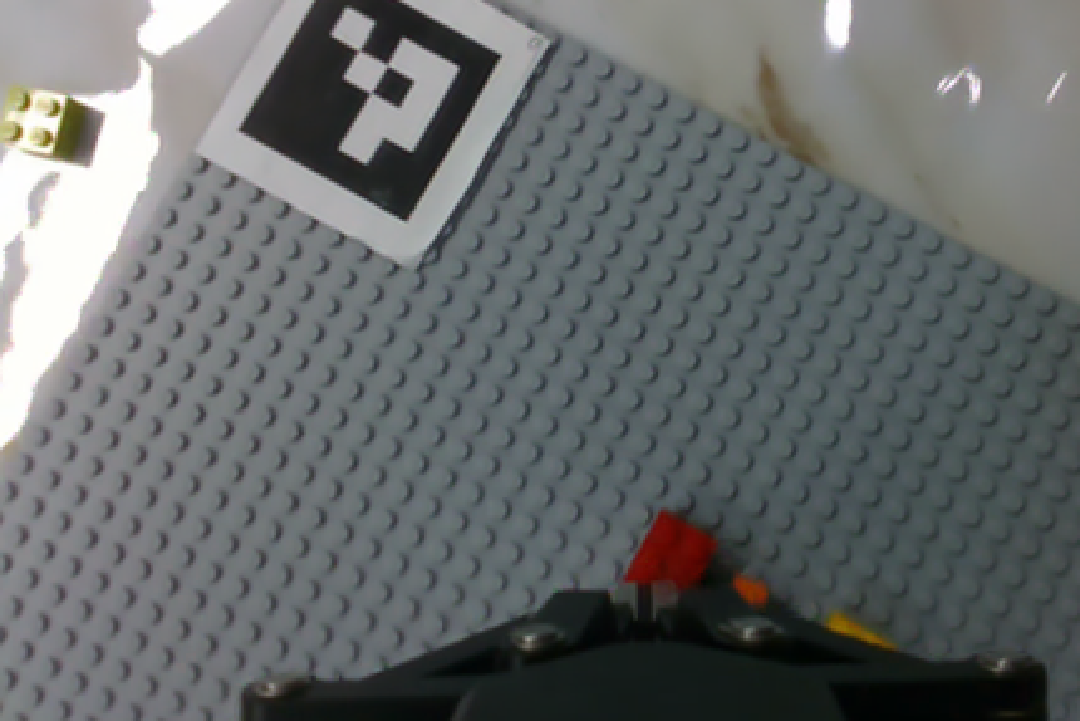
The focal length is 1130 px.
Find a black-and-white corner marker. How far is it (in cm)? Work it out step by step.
Location: (393, 64)
Opposite edges: (265, 33), (483, 157)
Apparent size = √((483 − 265)² + (157 − 33)²) = 251 px
True size ≈ 6.6 cm
Distance = focal length × true size ÷ apparent size = 1130 × 6.6 ÷ 251 = 29.7 cm
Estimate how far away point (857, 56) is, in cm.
29.6
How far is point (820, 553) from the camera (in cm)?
28.3
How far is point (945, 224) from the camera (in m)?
0.29
